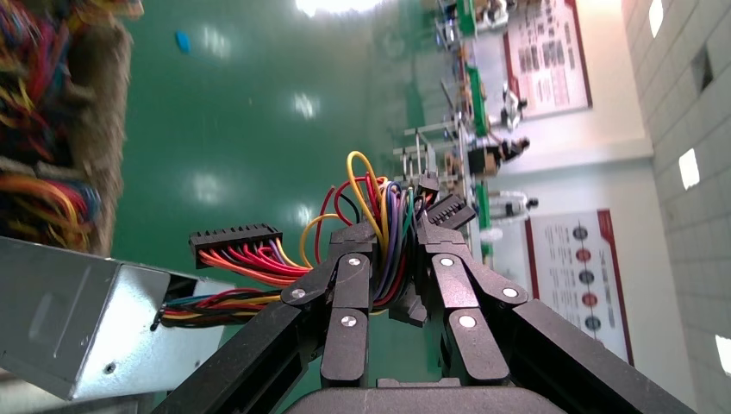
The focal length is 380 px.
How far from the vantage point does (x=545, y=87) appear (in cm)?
783.8

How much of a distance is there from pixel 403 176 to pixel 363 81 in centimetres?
123.0

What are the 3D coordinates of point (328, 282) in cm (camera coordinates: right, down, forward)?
(-1.1, 2.0, 10.7)

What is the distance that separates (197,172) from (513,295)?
1.782 meters

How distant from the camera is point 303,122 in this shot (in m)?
2.505

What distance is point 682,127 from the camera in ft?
19.190

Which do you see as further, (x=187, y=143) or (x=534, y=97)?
(x=534, y=97)

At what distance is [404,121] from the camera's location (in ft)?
15.008

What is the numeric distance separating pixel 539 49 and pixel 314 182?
748.2 cm

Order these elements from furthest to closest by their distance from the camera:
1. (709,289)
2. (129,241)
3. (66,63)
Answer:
(709,289)
(129,241)
(66,63)

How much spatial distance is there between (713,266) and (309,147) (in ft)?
20.372

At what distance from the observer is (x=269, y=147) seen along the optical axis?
2.162 m

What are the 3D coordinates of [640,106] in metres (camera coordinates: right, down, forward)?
(5.284, -2.026, 7.206)

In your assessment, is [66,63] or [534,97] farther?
[534,97]

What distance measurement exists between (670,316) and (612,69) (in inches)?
189.63

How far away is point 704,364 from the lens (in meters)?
5.865

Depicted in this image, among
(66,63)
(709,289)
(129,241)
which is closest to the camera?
(66,63)

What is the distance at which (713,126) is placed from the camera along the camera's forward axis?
505.9cm

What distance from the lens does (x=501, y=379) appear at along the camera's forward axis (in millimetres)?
73

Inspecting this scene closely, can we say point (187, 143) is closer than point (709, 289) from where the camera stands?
Yes

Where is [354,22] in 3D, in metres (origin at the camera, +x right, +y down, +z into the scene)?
(-0.121, -1.726, 3.433)

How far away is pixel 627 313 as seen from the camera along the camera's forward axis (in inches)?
266.46

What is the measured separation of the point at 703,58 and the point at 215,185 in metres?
6.595
